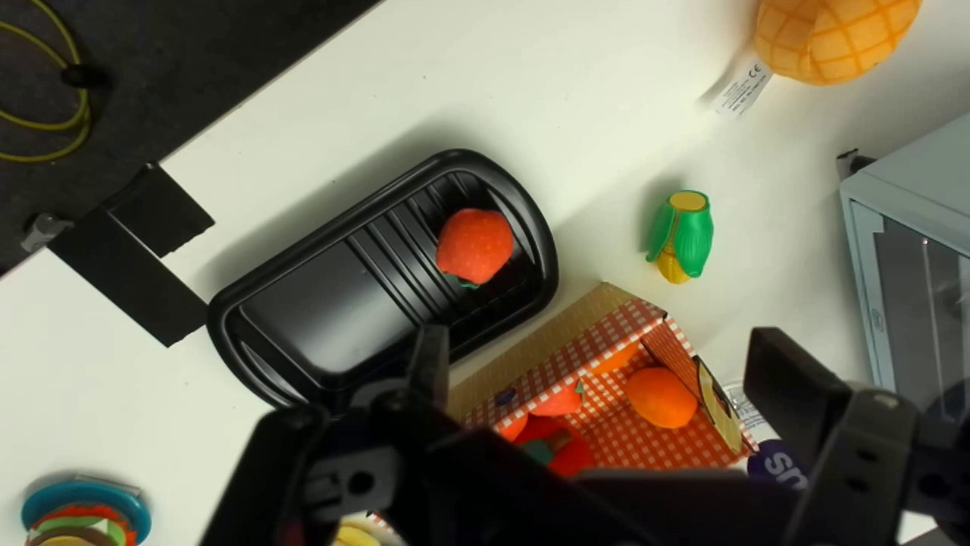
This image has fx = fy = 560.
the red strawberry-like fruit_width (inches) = 2.0
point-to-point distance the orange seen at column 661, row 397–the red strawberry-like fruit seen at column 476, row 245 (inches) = 8.6
